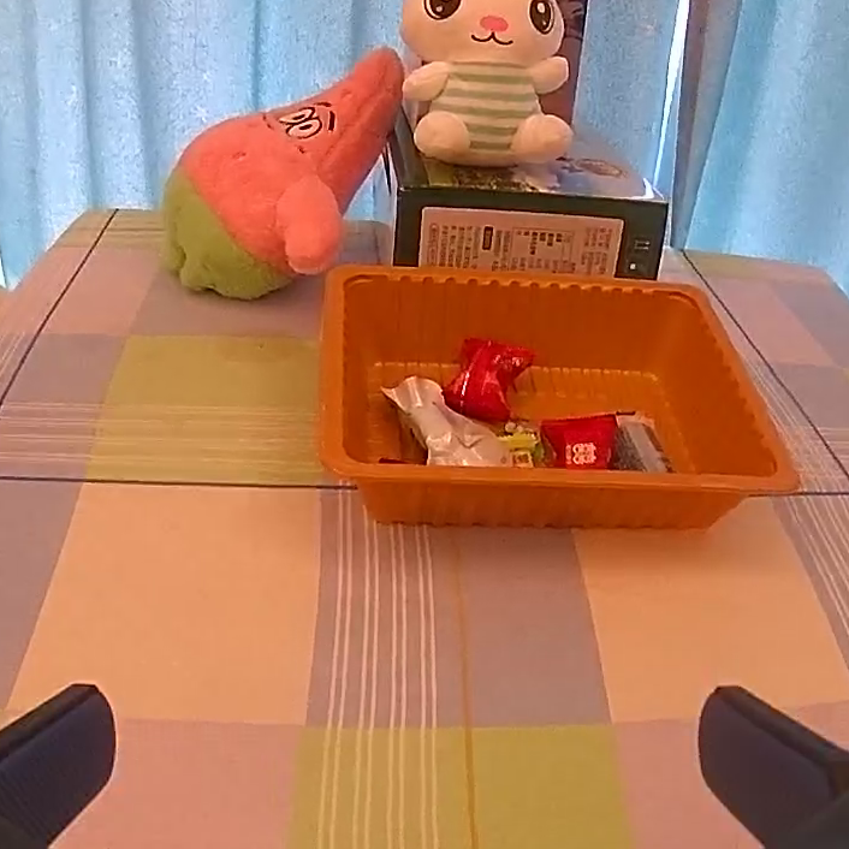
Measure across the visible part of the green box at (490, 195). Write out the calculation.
Physical size ≈ 21.0 cm
Opposite edges: (385, 187), (667, 209)
Size in the image = √((667 − 385)² + (209 − 187)²) = 283 px
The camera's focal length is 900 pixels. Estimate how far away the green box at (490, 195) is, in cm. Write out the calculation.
Distance from the camera = focal length × physical size / size in the image = 900 × 21.0 / 283 = 66.8 cm
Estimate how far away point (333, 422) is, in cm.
48.7
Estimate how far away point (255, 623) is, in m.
0.454
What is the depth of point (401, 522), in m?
0.517
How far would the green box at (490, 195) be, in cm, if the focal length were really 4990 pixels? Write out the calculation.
Distance from the camera = focal length × physical size / size in the image = 4990 × 21.0 / 283 = 370.3 cm
